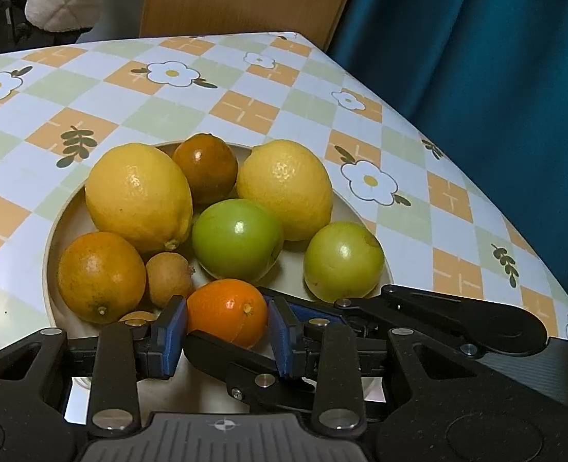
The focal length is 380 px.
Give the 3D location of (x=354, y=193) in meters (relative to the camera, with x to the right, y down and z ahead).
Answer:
(0.059, -0.031, 0.317)

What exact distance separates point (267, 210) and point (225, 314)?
2.58 inches

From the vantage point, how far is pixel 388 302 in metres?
0.178

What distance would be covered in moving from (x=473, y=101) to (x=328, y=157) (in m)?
0.277

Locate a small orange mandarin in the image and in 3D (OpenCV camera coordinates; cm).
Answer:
[227,312], at (-2.3, 3.5, 16.0)

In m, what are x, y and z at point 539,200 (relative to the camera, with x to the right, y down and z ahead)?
(0.322, -0.034, 0.401)

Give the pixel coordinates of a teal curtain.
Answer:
(492, 20)

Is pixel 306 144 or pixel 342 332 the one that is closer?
pixel 342 332

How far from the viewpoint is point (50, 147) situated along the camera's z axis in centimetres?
24.1

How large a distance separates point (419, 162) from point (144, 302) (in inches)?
12.52

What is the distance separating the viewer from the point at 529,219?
1.366 feet

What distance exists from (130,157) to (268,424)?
6.36 inches

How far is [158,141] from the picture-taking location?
11.06 inches

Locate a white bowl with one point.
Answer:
[55,247]

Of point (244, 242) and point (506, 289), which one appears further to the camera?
point (506, 289)

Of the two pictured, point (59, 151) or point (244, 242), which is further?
point (59, 151)

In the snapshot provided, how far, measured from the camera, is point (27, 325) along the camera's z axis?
16.1cm

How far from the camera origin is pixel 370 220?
30.0 centimetres

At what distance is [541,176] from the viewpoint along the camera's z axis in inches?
15.48

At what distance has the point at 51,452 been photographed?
0.045m
